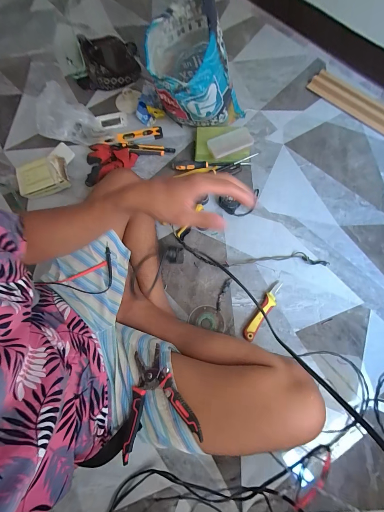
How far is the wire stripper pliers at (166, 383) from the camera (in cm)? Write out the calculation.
Edges: (158, 344), (124, 464)
True size across the line of sight ≈ 21.1 cm
Apparent size = √((158 - 124)² + (464 - 344)²) = 125 px
Focal length ≈ 230 px
Depth = focal length × true size / apparent size = 230 × 21.1 / 125 = 38.8 cm
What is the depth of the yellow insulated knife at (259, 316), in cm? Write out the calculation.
Edges: (280, 282), (245, 339)
True size across the line of sight ≈ 16.8 cm
Apparent size = √((280 - 245)² + (339 - 282)²) = 67 px
Depth = focal length × true size / apparent size = 230 × 16.8 / 67 = 57.7 cm
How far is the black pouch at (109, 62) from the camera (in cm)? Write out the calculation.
Edges: (76, 79), (138, 79)
True size across the line of sight ≈ 22.9 cm
Apparent size = 138 - 76 = 62 px
Depth = focal length × true size / apparent size = 230 × 22.9 / 62 = 85.0 cm
